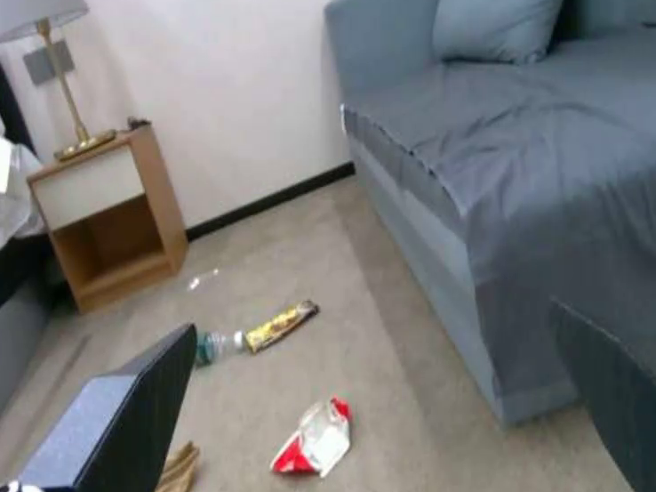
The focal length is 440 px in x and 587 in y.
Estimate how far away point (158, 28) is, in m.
1.81
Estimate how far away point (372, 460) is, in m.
0.76
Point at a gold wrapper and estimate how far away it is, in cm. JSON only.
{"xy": [265, 335], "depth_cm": 115.8}
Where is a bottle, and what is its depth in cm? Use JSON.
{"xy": [212, 344], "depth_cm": 116.5}
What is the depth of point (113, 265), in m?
1.87
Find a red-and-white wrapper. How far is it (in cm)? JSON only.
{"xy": [318, 445], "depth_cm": 78.3}
